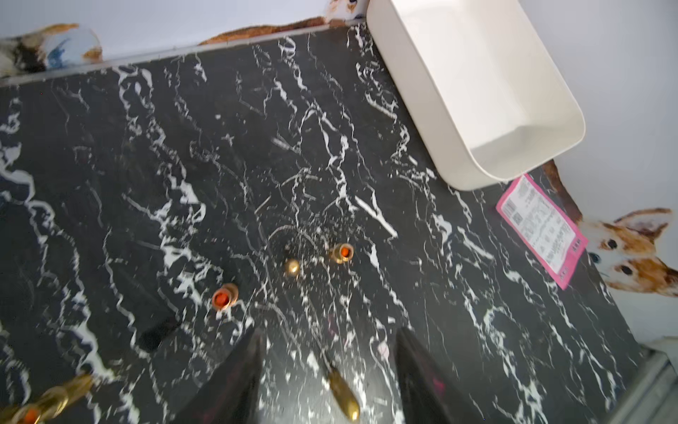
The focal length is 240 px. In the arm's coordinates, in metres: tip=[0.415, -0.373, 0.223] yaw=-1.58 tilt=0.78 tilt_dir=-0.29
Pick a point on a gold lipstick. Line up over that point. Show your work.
Gold lipstick: at (343, 253)
Going straight down, the gripper lands at: (287, 298)
Offset right in the image ≈ 0.059 m
Offset up in the image ≈ 0.048 m
Image right, in the arm's axes = (cos(yaw), sin(yaw)) = (cos(-1.58), sin(-1.58)) = (-0.009, -1.000)
Image up, in the arm's axes = (-sin(yaw), cos(yaw)) = (1.000, -0.009)
Move = offset right · image right + offset up · image up = 0.059 · (-0.009, -1.000) + 0.048 · (1.000, -0.009) = (0.047, -0.059) m
New position = tip + move = (0.415, -0.373) + (0.047, -0.059) = (0.462, -0.432) m
Distance to move = √(0.047² + (-0.059)²) = 0.075 m
Lined up to begin with (within 0.02 m)? 0.075 ≥ 0.02, so no
